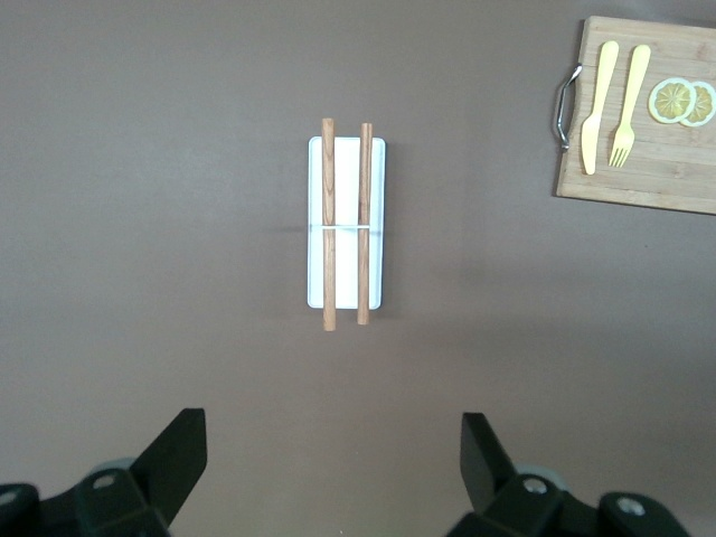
From where the picture was taken, point (x=557, y=185) is about sixty-one centimetres away.
Measured from the camera, point (x=19, y=399) is sixty-five centimetres away.
From the lens, point (x=402, y=429) is about sixty-six centimetres away.
